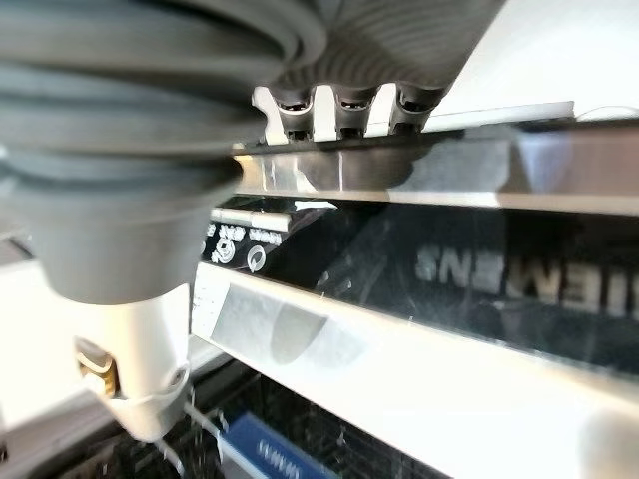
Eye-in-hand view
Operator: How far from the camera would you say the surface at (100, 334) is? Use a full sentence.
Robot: The camera sees the surface at (100, 334) at a depth of 3.2 inches.
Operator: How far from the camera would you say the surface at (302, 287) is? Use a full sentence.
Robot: The camera sees the surface at (302, 287) at a depth of 4.2 inches.
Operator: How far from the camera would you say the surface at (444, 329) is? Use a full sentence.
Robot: The camera sees the surface at (444, 329) at a depth of 3.3 inches.
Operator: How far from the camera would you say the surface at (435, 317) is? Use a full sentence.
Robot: The camera sees the surface at (435, 317) at a depth of 3.3 inches.
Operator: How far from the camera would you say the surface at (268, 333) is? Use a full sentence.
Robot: The camera sees the surface at (268, 333) at a depth of 4.5 inches.
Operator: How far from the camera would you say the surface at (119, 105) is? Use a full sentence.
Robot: The camera sees the surface at (119, 105) at a depth of 2.0 inches.
